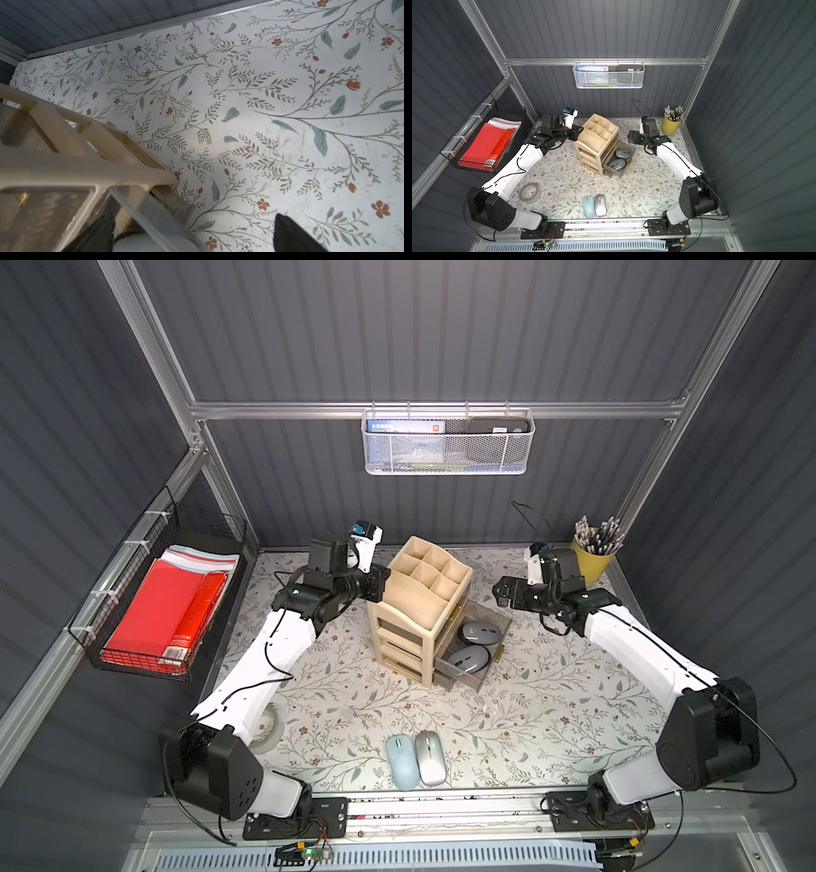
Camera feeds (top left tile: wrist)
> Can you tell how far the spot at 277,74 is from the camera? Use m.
0.296 meters
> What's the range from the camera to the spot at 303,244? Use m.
0.078 meters
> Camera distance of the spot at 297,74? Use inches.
11.3 inches
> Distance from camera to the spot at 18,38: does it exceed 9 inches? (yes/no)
yes
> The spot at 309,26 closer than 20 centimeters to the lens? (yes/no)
no
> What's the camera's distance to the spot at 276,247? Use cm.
9.2 centimeters
